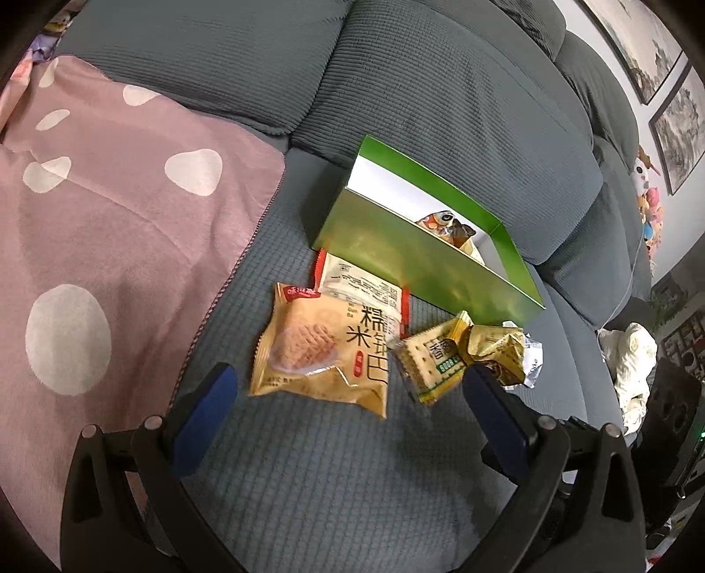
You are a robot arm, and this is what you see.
the tan packet at (321, 347) est. width (meters): 0.081
